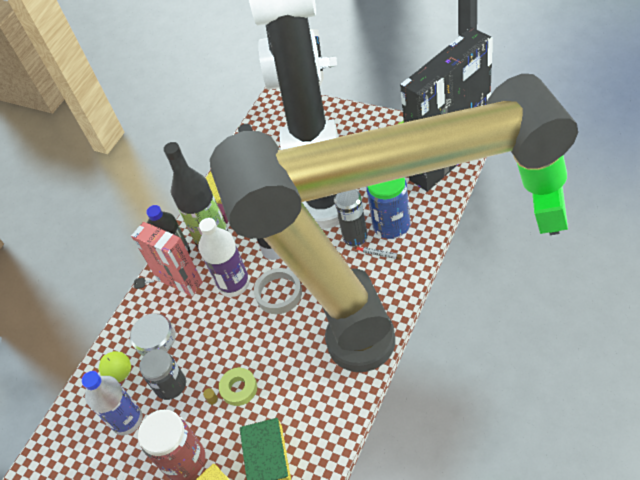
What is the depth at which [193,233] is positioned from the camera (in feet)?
5.123

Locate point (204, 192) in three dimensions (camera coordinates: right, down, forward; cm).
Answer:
(-22.5, -9.3, 147.9)

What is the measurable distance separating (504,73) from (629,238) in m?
0.842

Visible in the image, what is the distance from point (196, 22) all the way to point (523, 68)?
1.425m

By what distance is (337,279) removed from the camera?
1200 mm

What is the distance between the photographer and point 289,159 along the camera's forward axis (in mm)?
1011

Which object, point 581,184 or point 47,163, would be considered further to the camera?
point 47,163

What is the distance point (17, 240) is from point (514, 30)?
204.1 cm

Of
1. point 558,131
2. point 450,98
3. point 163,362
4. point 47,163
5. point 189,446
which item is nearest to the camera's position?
point 558,131

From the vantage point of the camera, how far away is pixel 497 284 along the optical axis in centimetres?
231.5

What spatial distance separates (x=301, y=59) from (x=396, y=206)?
0.338 metres

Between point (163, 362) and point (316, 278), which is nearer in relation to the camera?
point (316, 278)

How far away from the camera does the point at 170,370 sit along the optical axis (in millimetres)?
1376

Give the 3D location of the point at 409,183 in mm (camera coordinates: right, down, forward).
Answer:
(195, -123, 1655)

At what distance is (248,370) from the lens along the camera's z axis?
4.673 feet

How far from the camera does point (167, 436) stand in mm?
1243

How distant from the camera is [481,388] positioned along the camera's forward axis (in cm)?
212.6
